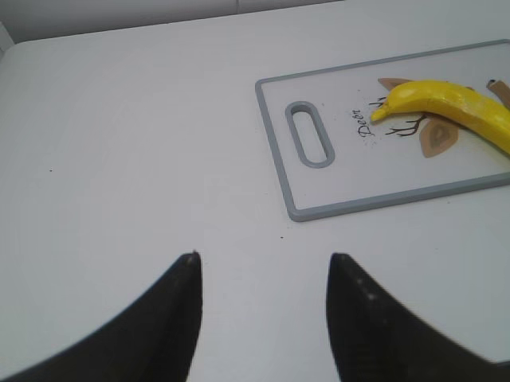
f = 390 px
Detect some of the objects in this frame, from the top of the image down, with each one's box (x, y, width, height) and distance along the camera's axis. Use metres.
white cutting board: [256, 41, 254, 180], 0.417 m
yellow banana: [371, 80, 139, 74], 0.414 m

